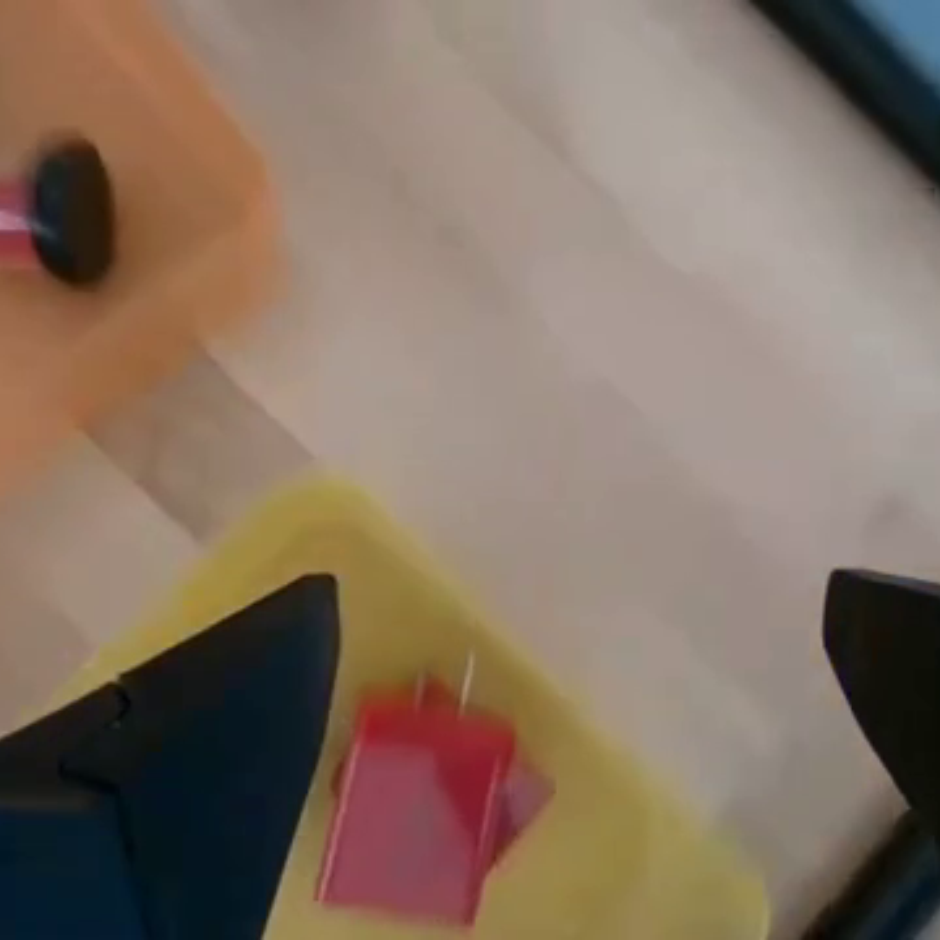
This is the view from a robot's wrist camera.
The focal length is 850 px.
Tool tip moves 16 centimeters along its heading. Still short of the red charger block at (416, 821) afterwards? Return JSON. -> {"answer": false}
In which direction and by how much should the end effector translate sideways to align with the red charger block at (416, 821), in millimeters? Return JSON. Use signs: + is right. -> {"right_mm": -37}
